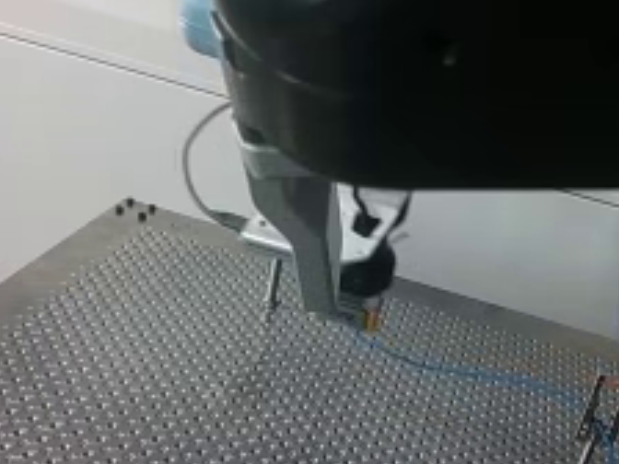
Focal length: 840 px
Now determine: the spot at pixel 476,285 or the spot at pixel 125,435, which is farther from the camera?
The spot at pixel 476,285.
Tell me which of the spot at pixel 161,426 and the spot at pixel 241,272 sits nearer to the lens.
The spot at pixel 161,426.
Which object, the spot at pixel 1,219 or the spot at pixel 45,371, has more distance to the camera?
The spot at pixel 1,219.
